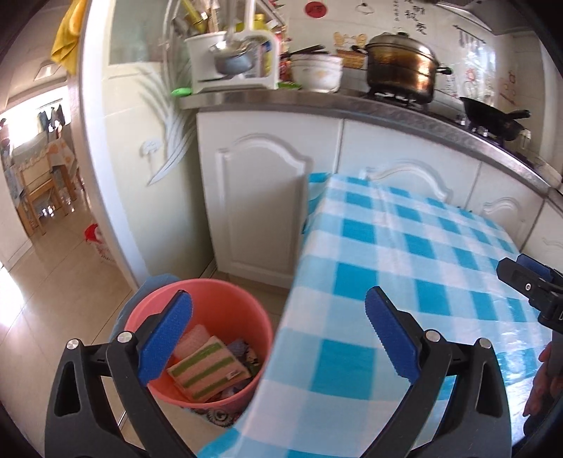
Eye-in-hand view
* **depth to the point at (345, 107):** 40.6 centimeters
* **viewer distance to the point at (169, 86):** 45.8 centimeters
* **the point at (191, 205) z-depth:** 74.8 centimeters
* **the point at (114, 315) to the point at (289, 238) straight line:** 87.0 centimeters
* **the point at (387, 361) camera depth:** 15.8 centimeters
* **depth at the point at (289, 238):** 68.2 centimeters
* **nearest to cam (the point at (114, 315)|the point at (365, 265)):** the point at (365, 265)
